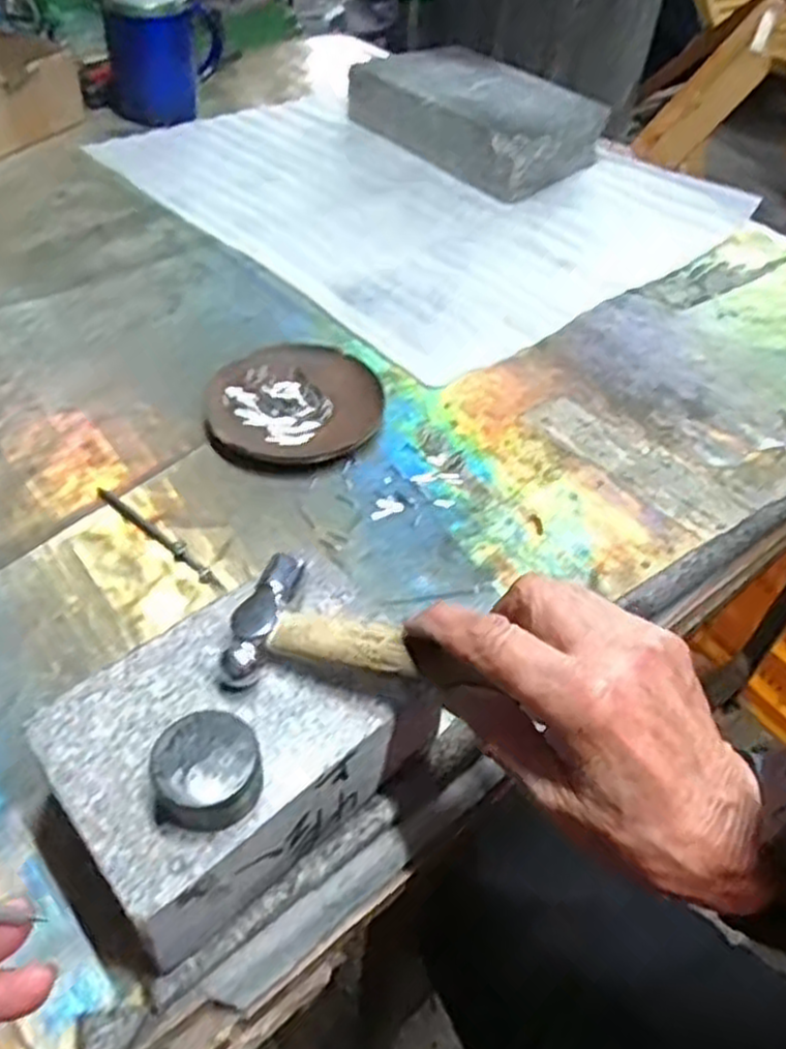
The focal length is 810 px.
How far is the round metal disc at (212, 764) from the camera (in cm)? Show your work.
Edge pixels: (205, 710), (205, 832)
Physical size ≈ 4.4 cm
Size in pixels = 832 - 710 = 122 px
Depth = focal length × physical size / size in pixels = 810 × 4.4 / 122 = 29.2 cm
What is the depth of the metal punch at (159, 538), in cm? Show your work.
Edge pixels: (99, 488), (225, 591)
Physical size ≈ 9.1 cm
Size in pixels = √((225 - 99)² + (591 - 488)²) = 163 px
Depth = focal length × physical size / size in pixels = 810 × 9.1 / 163 = 45.2 cm
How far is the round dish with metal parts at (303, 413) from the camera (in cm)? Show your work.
Edge pixels: (203, 405), (384, 405)
Physical size ≈ 11.9 cm
Size in pixels = 384 - 203 = 181 px
Depth = focal length × physical size / size in pixels = 810 × 11.9 / 181 = 53.3 cm
